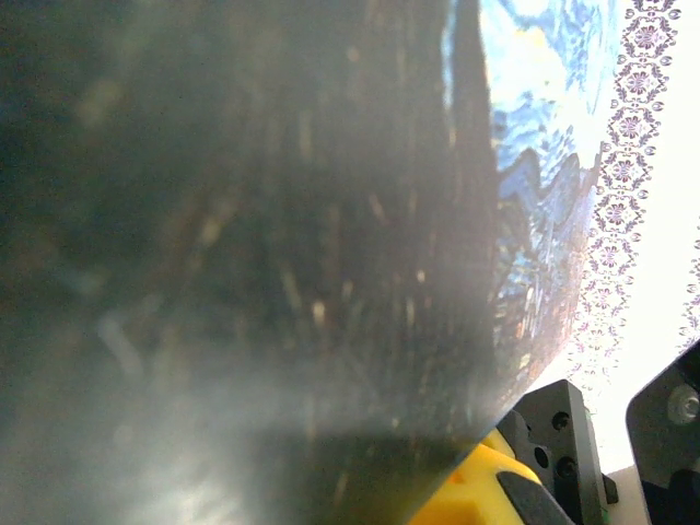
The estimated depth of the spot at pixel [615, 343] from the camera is 60.4 centimetres.
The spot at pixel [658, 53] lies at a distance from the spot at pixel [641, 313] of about 35.6 centimetres.
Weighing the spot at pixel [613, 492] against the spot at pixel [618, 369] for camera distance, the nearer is the spot at pixel [613, 492].
